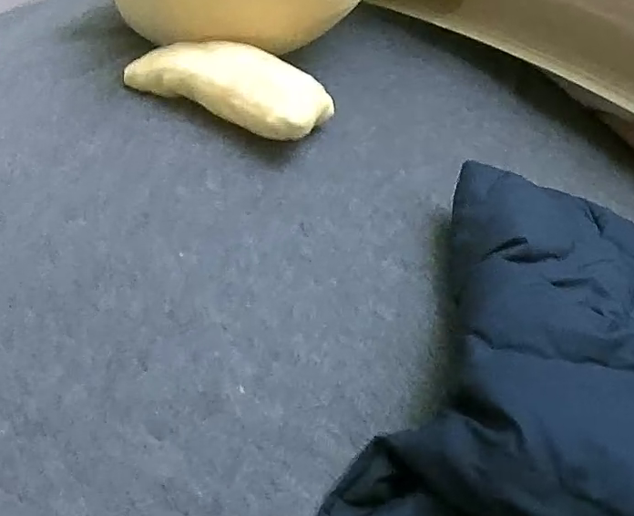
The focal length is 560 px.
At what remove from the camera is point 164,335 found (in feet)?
0.639

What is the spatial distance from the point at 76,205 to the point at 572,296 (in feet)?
0.683

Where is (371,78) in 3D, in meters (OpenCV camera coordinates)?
(0.031, -0.126, 0.377)

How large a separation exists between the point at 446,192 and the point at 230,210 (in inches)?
4.83

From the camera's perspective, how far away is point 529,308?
0.182 metres

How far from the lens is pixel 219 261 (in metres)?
0.225

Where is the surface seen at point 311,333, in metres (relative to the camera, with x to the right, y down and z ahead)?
(-0.002, 0.028, 0.211)

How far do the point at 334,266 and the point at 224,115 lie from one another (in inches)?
4.29

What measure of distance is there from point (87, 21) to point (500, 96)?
0.332 metres

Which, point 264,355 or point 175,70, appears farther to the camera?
point 175,70

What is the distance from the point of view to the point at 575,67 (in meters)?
0.438

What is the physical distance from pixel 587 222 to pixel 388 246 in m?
0.113

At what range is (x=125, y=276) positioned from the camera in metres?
0.209

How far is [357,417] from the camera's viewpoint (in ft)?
0.621

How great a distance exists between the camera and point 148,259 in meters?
0.217

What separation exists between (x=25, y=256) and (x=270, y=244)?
104 mm

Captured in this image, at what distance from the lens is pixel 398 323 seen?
0.740 ft

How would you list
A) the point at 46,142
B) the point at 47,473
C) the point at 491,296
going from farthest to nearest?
the point at 46,142 > the point at 491,296 > the point at 47,473

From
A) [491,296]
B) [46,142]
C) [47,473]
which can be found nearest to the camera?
[47,473]

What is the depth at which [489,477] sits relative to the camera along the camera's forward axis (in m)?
0.145

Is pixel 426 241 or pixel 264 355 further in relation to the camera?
pixel 426 241

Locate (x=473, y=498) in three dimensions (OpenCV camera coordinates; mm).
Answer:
(44, 69, 147)

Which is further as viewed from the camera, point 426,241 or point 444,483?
point 426,241
